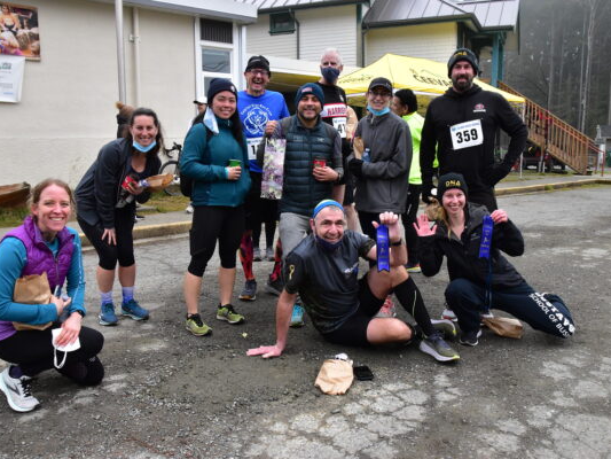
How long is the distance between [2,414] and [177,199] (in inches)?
351

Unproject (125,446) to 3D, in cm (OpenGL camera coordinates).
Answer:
(-87, -105, -261)

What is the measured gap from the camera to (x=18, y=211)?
920cm

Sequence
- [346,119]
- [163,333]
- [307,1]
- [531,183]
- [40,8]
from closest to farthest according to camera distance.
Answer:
[163,333], [346,119], [40,8], [531,183], [307,1]

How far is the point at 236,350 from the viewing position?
3842 mm

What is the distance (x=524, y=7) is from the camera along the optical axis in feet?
234

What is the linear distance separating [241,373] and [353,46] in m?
18.7

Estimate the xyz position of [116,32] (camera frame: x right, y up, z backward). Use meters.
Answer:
(-3.62, 3.76, -10.32)

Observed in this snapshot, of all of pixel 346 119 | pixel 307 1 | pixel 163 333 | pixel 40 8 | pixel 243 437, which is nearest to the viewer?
pixel 243 437

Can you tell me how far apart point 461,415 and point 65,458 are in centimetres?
199

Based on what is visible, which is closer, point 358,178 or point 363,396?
point 363,396

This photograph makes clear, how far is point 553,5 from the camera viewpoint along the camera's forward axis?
67231 millimetres

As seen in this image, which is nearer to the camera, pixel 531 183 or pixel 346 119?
pixel 346 119

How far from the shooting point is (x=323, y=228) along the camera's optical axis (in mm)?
3593

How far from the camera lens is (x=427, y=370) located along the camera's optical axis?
11.5ft

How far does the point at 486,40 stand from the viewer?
80.7 feet

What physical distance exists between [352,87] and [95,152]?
6.01 metres

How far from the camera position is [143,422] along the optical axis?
9.30 feet

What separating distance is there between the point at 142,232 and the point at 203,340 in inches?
182

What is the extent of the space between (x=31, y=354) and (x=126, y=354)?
0.87 metres

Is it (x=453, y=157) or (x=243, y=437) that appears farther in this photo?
(x=453, y=157)

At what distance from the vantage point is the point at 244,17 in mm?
12989

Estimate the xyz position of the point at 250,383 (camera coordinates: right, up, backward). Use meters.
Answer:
(-0.34, -0.94, -3.30)
